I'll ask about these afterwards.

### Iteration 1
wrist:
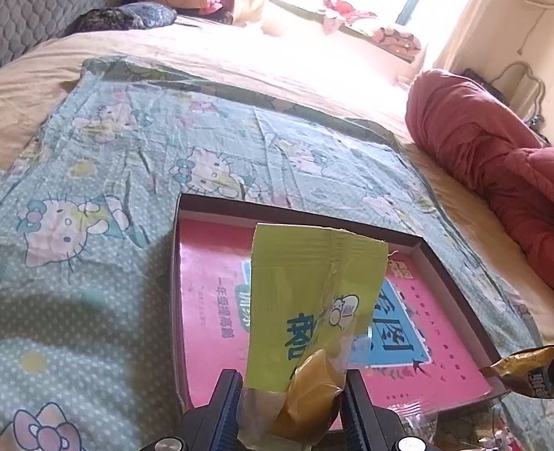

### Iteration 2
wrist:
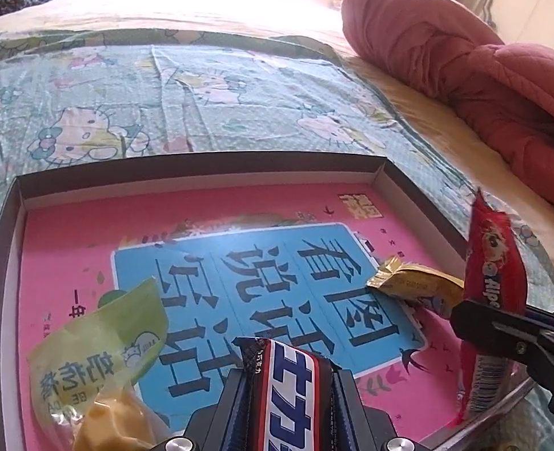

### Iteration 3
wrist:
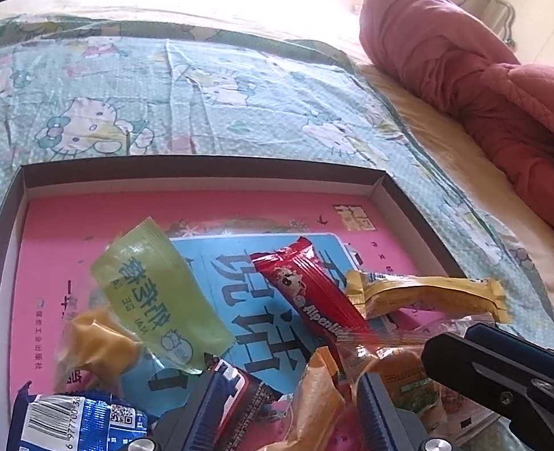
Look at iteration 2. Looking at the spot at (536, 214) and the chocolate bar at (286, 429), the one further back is the spot at (536, 214).
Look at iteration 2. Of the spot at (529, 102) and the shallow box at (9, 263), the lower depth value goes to the shallow box at (9, 263).
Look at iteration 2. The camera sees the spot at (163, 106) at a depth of 33.7 cm.
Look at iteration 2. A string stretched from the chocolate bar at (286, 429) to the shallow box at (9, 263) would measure 16.9 cm.
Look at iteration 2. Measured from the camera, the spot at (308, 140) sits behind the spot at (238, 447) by 28.0 cm.
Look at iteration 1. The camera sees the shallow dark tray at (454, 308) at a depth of 35.3 cm.
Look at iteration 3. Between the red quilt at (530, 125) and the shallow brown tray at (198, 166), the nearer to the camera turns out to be the shallow brown tray.
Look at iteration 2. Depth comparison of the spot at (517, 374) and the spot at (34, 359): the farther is the spot at (517, 374).
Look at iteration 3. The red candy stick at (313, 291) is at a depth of 18.4 cm.
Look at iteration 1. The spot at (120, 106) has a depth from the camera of 48.1 cm.
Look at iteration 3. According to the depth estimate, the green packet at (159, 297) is 15.4 cm from the camera.
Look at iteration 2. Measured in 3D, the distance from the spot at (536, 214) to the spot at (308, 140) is 39.6 cm.
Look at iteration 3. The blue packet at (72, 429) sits 9.4 cm from the camera.
